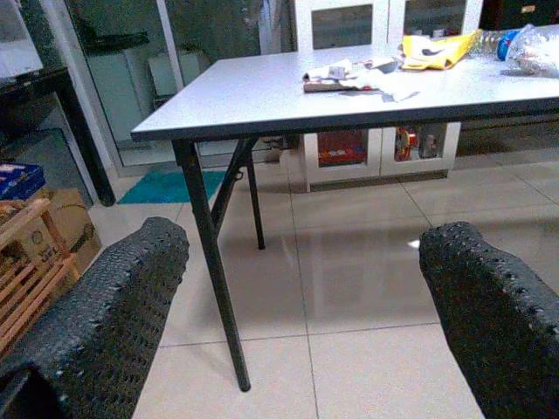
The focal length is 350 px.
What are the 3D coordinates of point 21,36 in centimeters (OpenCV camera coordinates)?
(-93.7, -60.4, 130.4)

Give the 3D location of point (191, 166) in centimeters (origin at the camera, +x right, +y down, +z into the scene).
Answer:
(-14.9, -6.1, 60.7)

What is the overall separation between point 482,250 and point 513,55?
2.185ft

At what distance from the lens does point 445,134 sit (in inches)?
62.70

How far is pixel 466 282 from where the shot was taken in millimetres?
80

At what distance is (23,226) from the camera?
857 millimetres

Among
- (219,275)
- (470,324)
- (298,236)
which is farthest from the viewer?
(298,236)

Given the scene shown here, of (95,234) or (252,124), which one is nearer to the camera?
(252,124)

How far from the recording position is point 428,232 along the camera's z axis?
0.106 metres

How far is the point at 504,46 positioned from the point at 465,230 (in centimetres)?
76.3

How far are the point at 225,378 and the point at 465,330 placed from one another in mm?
967

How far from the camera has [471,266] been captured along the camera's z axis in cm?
7.8

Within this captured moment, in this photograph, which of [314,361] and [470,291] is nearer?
[470,291]

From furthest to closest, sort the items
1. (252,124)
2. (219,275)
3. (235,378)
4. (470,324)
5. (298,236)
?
(298,236), (235,378), (219,275), (252,124), (470,324)

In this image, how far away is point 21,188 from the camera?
44.86 inches

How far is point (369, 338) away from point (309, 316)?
18.4cm

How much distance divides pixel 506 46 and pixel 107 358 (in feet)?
2.734

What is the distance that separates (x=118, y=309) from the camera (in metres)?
0.064

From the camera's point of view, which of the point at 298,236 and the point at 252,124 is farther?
the point at 298,236

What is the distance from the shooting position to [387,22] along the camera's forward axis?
1.382 m

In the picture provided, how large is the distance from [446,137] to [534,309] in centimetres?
171.6

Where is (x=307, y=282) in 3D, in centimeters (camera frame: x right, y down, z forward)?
(9.7, 27.1, 119.5)

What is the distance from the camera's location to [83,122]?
1.630m
